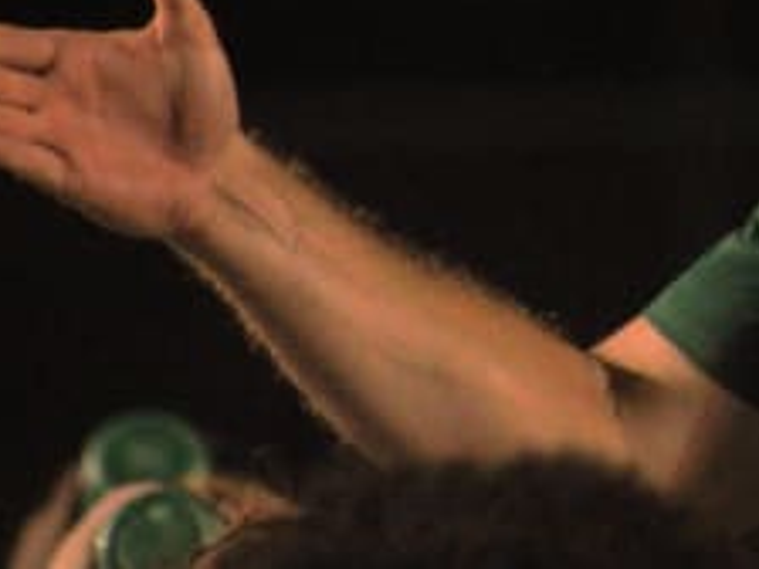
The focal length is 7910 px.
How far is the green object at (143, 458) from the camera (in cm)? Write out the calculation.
Edge pixels: (76, 477), (210, 446)
True span ~ 11.8 cm
Span in pixels = sqrt((210 - 76)**2 + (477 - 446)**2) = 138 px
Distance from the camera = focal length * true span / span in pixels = 7910 * 11.8 / 138 = 676.4 cm
